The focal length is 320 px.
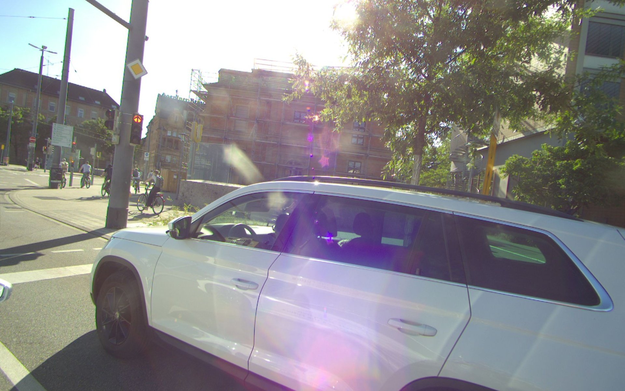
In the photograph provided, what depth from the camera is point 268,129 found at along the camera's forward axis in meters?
33.3

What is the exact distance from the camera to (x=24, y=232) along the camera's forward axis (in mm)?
7336

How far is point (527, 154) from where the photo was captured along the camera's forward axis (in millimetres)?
24474

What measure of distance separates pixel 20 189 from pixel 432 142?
71.9 ft

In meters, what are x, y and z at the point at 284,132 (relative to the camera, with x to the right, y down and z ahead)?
(-3.01, -7.02, 32.56)

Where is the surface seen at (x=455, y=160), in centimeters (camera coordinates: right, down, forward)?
(1341, -403, 3041)

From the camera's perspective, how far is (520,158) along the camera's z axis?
20.6 metres

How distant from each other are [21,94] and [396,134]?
91032 millimetres

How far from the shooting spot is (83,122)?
75.5 m

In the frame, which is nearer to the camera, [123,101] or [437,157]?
[437,157]

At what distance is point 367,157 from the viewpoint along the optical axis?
32945 millimetres

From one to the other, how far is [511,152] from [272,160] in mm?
21438

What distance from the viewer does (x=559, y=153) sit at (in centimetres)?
1933

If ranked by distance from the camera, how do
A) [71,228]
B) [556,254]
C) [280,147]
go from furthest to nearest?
[280,147], [71,228], [556,254]

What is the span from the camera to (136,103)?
9020 mm

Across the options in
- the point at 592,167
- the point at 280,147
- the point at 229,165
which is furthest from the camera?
the point at 280,147

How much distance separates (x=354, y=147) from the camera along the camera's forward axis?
32862mm

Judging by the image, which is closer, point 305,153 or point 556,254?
point 556,254

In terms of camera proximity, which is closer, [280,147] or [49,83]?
[280,147]

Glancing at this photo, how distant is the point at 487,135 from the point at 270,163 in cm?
2783

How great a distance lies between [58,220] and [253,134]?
2504cm

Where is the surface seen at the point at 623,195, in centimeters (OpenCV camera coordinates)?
(1947, -57, 2022)

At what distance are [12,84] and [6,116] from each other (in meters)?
13.6
